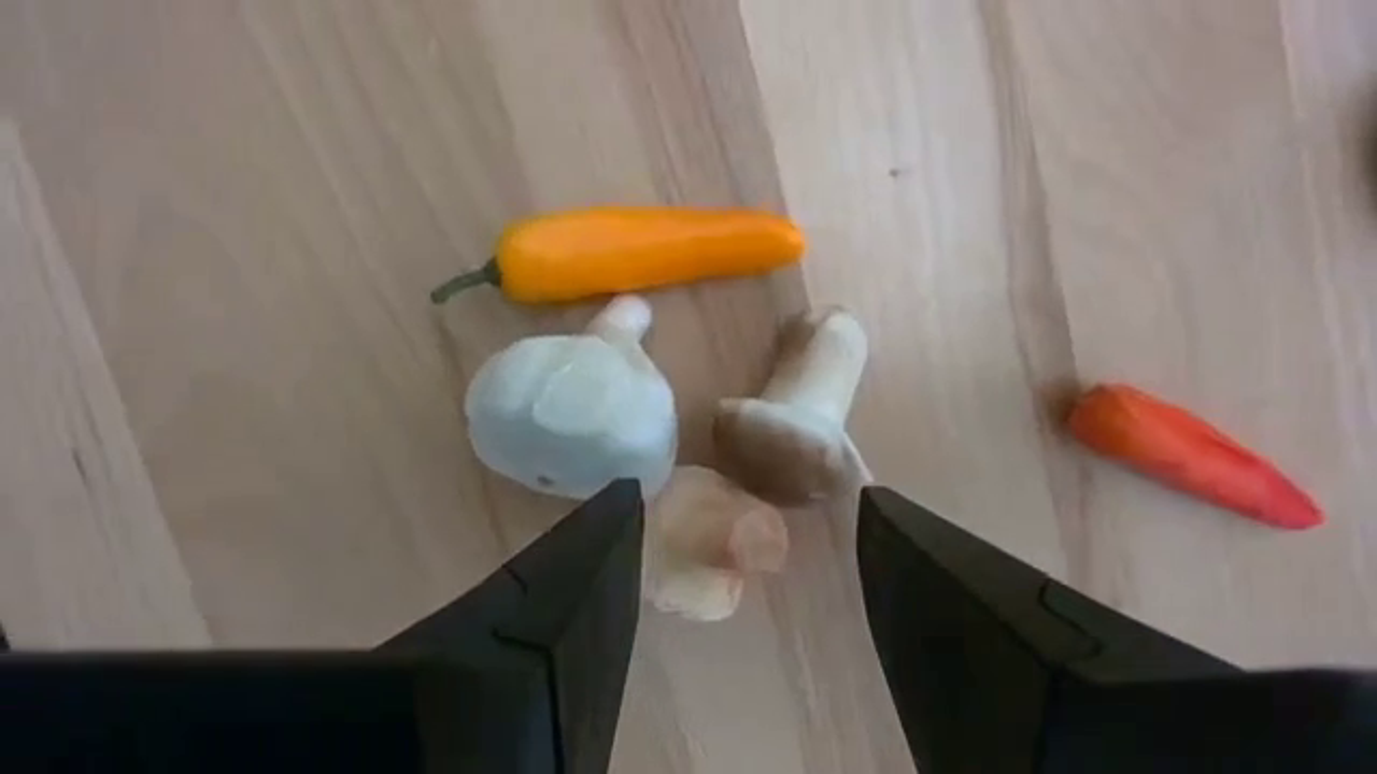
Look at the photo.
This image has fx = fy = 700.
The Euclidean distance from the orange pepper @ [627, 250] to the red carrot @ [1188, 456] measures four inches.
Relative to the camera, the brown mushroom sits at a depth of five inches.
